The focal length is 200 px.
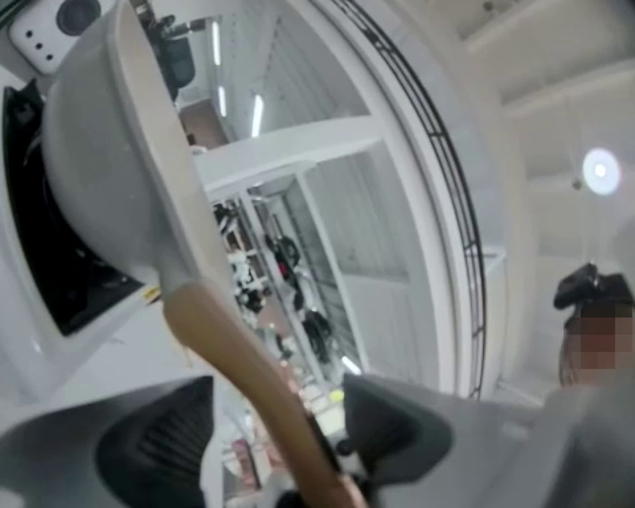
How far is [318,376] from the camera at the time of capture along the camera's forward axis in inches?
54.02

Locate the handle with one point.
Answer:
[252, 377]

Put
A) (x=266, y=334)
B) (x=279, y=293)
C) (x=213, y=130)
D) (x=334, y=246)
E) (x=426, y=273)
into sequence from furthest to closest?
(x=213, y=130)
(x=334, y=246)
(x=426, y=273)
(x=266, y=334)
(x=279, y=293)

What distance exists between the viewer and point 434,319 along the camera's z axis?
1.756 meters

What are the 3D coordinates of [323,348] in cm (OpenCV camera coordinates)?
(6.2, 70.9, 140.7)

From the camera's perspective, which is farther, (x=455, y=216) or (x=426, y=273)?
(x=455, y=216)

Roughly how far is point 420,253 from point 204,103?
6.962 meters

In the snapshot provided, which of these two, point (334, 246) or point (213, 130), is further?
point (213, 130)

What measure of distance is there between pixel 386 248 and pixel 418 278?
2.221 ft

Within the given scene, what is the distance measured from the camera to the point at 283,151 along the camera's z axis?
1211mm

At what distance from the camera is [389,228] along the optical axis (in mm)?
2266

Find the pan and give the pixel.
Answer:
(98, 164)

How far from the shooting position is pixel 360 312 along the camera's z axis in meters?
3.481

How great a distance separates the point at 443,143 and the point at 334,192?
1.556 meters

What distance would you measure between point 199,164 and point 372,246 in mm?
2179

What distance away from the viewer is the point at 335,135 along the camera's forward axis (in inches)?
53.37

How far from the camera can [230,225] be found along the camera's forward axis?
161.2 centimetres

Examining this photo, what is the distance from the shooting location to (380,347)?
128.23 inches

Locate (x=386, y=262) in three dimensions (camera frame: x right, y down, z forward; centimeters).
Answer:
(86.6, 9.7, 248.2)
